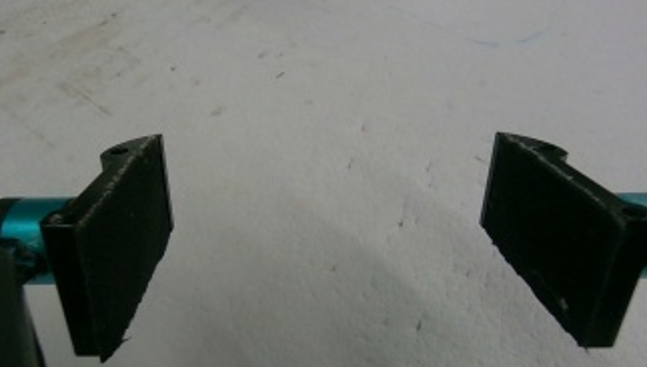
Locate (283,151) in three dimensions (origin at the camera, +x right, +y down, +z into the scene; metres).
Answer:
(-0.014, -0.011, 0.153)

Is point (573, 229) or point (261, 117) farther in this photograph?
point (261, 117)

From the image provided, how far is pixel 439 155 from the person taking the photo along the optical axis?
0.521 feet

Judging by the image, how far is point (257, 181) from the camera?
0.144 meters

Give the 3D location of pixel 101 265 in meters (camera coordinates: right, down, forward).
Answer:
(-0.038, 0.014, 0.072)

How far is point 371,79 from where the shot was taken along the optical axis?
0.591 ft

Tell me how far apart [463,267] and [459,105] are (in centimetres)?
7.1

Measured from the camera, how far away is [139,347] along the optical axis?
11.0cm

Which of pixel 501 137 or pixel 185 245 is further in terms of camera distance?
pixel 185 245

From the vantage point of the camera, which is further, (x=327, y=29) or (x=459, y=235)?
(x=327, y=29)

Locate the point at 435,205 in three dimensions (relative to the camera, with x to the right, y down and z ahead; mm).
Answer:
(36, 7, 146)

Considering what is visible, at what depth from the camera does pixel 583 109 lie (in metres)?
0.182

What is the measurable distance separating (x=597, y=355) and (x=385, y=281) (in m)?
0.059

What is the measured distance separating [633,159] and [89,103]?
8.02 inches

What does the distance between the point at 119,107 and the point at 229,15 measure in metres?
0.071

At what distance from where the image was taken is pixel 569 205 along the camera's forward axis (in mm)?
85

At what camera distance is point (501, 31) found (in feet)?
0.687

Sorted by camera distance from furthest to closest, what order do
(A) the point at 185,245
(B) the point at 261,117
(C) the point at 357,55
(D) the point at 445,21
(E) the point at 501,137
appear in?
(D) the point at 445,21 → (C) the point at 357,55 → (B) the point at 261,117 → (A) the point at 185,245 → (E) the point at 501,137

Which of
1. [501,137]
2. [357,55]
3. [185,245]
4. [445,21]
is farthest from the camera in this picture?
[445,21]

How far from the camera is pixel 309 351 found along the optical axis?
0.114m

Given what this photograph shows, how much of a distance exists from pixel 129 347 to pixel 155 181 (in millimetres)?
46

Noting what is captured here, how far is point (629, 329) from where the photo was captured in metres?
0.127

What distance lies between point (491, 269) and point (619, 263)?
59 millimetres
